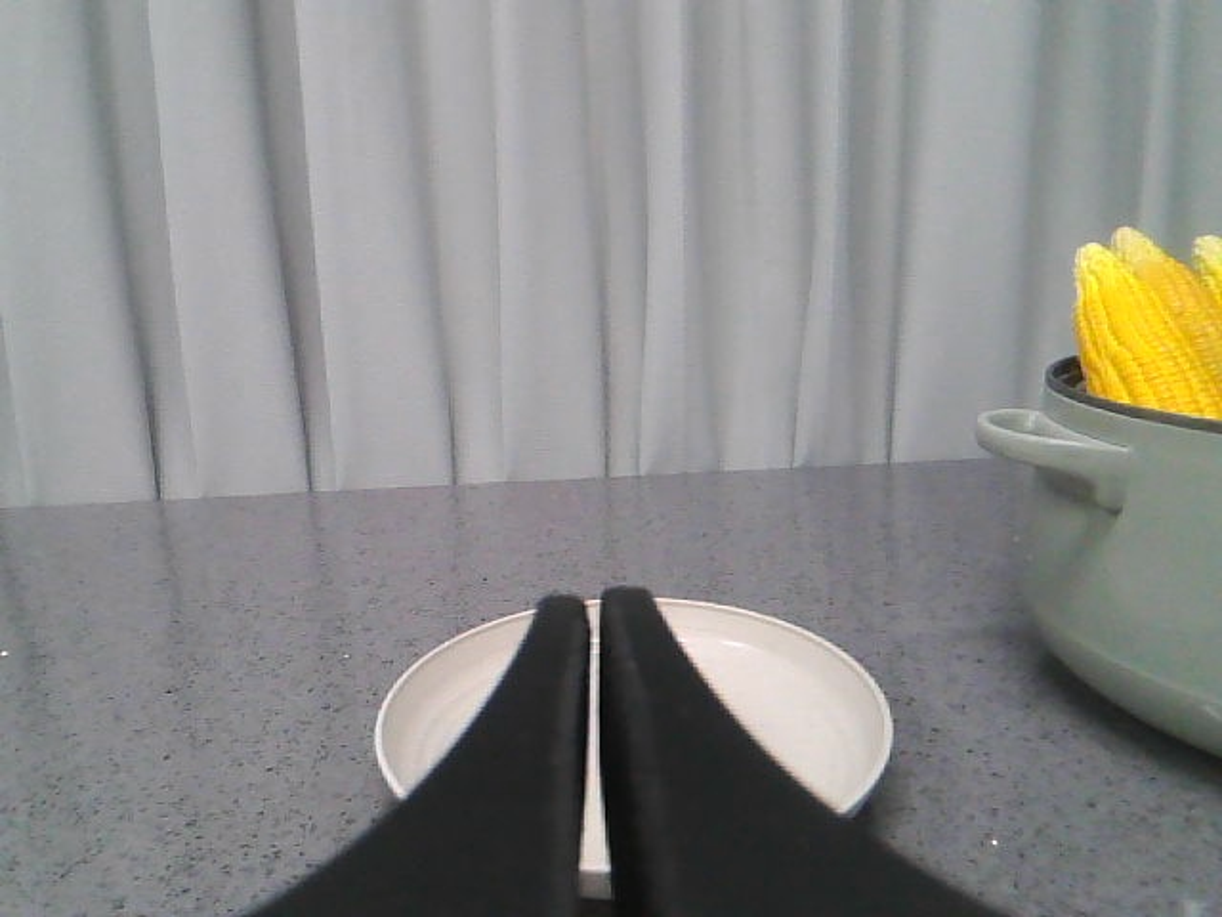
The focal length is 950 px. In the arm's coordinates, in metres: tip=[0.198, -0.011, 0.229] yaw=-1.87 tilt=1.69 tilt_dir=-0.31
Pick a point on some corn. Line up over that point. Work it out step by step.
Corn: at (1148, 329)
Where the gripper would land: below the image
Offset right in the image ~ 0.246 m
Offset up in the image ~ 0.297 m
Image right, in the arm's axes = (cos(yaw), sin(yaw)) = (cos(-1.87), sin(-1.87)) = (-0.295, -0.956)
Image up, in the arm's axes = (-sin(yaw), cos(yaw)) = (0.956, -0.295)
Move = offset right * image right + offset up * image up = 0.246 * (-0.295, -0.956) + 0.297 * (0.956, -0.295) = (0.211, -0.323) m
New position = tip + move = (0.198, -0.011) + (0.211, -0.323) = (0.409, -0.334) m
Length of the move = sqrt(0.211**2 + (-0.323)**2) = 0.386 m
Lined up to begin with (within 0.02 m)? 0.386 >= 0.02, so no
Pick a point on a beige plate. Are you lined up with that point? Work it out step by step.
Beige plate: at (802, 700)
Where the gripper would land: below the image
Offset right in the image ~ 0.087 m
Offset up in the image ~ 0.237 m
Image right, in the arm's axes = (cos(yaw), sin(yaw)) = (cos(-1.87), sin(-1.87)) = (-0.295, -0.956)
Image up, in the arm's axes = (-sin(yaw), cos(yaw)) = (0.956, -0.295)
Move = offset right * image right + offset up * image up = 0.087 * (-0.295, -0.956) + 0.237 * (0.956, -0.295) = (0.201, -0.153) m
New position = tip + move = (0.198, -0.011) + (0.201, -0.153) = (0.399, -0.164) m
Length of the move = sqrt(0.201**2 + (-0.153)**2) = 0.253 m
Lined up (within 0.02 m)? 0.253 >= 0.02, so no
